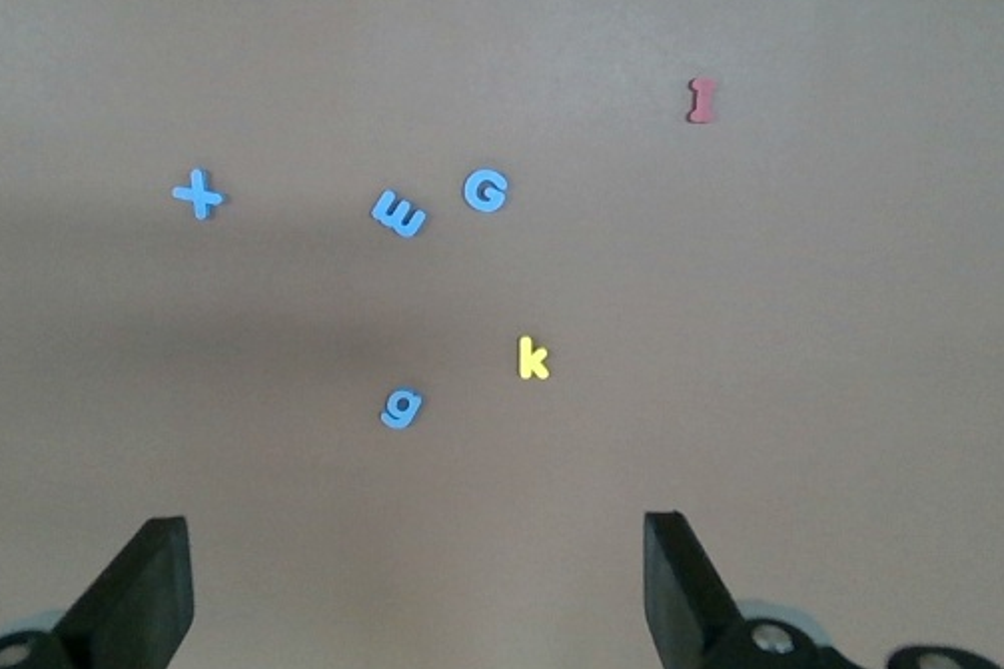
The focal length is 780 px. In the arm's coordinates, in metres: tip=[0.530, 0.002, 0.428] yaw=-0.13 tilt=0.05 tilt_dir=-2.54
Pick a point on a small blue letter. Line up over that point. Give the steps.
Small blue letter: at (486, 186)
Going straight down, the gripper lands at: (471, 239)
Error right in the image ≈ 0.011 m
Error up in the image ≈ 0.040 m
Image right, in the arm's axes = (cos(yaw), sin(yaw)) = (cos(-0.13), sin(-0.13)) = (0.992, -0.130)
Image up, in the arm's axes = (-sin(yaw), cos(yaw)) = (0.130, 0.992)
Move = error right × image right + error up × image up = 0.011 × (0.992, -0.130) + 0.040 × (0.130, 0.992) = (0.016, 0.038) m
Goal = tip + move = (0.530, 0.002) + (0.016, 0.038) = (0.546, 0.040) m
Distance to move = √(0.016² + 0.038²) = 0.041 m
Lined up to begin with (within 0.02 m)? 0.041 ≥ 0.02, so no
